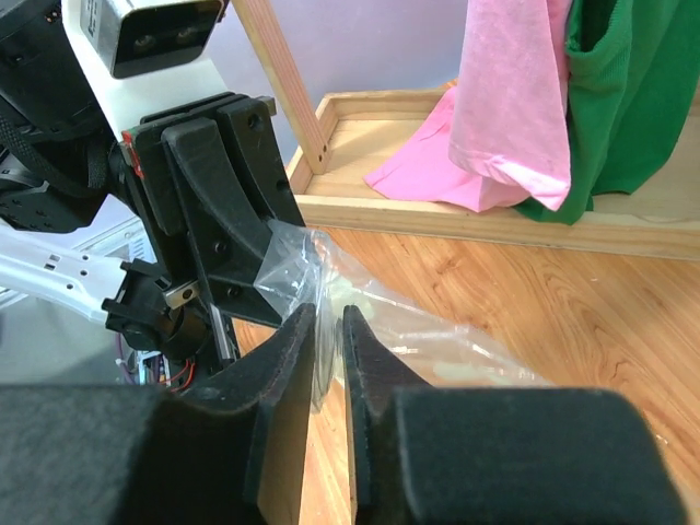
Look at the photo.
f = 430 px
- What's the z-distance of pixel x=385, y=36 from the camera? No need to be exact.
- 0.68 m
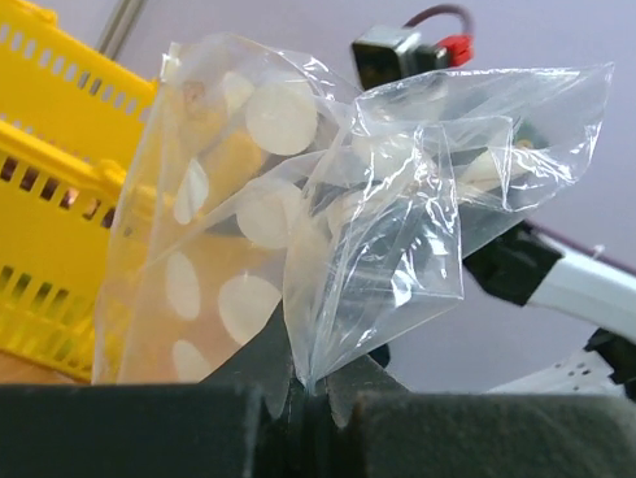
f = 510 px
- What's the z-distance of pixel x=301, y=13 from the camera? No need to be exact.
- 0.81 m
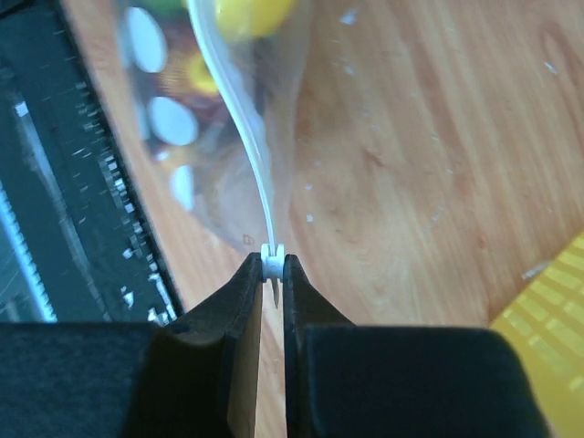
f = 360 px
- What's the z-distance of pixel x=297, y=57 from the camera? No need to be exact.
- 0.29 m
